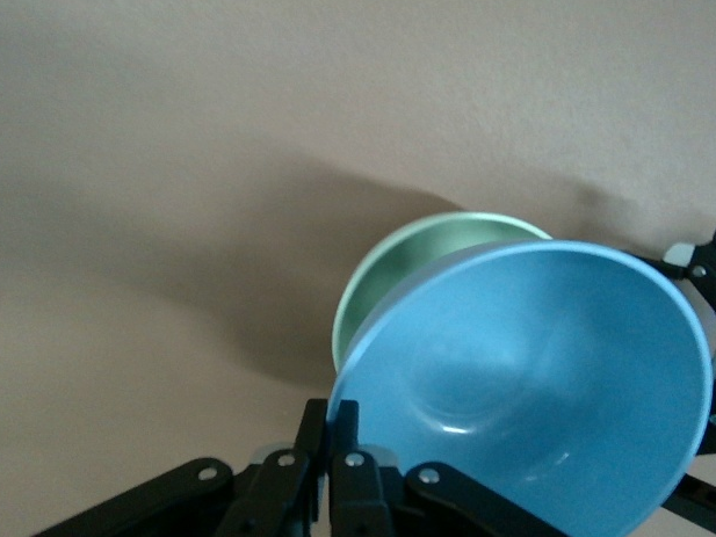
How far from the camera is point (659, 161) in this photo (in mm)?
266

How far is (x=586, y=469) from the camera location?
0.553ft

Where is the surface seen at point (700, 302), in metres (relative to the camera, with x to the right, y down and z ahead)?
(0.206, 0.020, 0.266)

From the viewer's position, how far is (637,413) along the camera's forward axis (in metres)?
0.158

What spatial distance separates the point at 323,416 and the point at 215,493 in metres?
0.047

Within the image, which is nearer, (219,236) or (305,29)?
(305,29)

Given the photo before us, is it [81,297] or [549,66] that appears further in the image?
[81,297]

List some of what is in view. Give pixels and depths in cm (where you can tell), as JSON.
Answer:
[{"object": "blue bowl", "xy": [530, 377], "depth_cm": 18.6}, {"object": "green bowl", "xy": [419, 261]}]

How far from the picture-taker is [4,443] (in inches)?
11.51

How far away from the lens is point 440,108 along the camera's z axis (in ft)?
0.805

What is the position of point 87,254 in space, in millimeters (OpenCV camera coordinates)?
(-154, -8, 256)

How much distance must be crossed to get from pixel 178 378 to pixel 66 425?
0.269ft

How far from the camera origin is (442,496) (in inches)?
3.99

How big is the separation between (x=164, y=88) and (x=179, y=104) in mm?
10

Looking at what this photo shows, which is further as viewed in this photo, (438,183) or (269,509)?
(438,183)

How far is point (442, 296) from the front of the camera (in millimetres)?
171

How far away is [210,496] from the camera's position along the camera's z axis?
0.345 feet

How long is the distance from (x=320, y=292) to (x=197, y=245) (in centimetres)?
7.7
